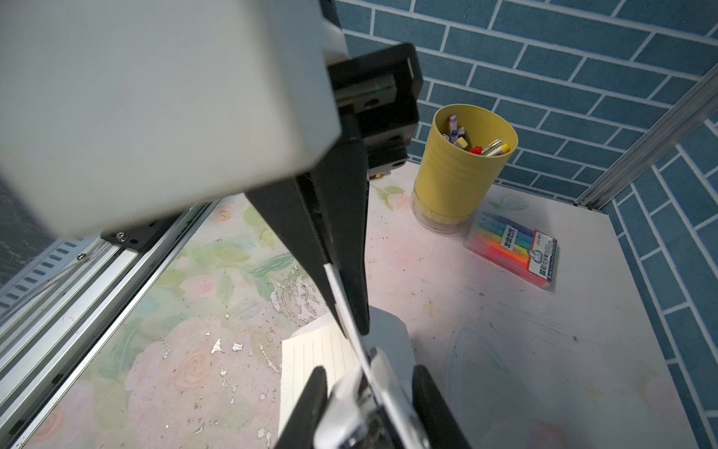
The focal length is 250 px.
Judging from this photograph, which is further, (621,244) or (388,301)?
(621,244)

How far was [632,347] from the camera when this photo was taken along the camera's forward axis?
0.369 meters

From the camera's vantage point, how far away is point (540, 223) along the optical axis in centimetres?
48.8

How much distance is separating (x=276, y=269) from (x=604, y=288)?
0.538 metres

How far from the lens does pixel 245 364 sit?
302 millimetres

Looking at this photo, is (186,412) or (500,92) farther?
(500,92)

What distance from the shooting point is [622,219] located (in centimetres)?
48.9

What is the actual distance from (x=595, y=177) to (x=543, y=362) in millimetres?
407

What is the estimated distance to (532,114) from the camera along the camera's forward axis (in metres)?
0.472

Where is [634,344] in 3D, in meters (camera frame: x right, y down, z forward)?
(0.404, 0.153, 0.372)

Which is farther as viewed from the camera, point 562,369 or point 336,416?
point 562,369

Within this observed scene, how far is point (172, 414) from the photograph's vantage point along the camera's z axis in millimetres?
270

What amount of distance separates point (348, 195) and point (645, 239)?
60.5 centimetres

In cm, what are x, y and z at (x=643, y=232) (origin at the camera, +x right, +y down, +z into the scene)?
(49.4, -0.1, 44.3)

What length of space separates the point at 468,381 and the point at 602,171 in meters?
0.501

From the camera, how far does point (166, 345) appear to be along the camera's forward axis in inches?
12.00

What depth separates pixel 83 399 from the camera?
0.269 metres
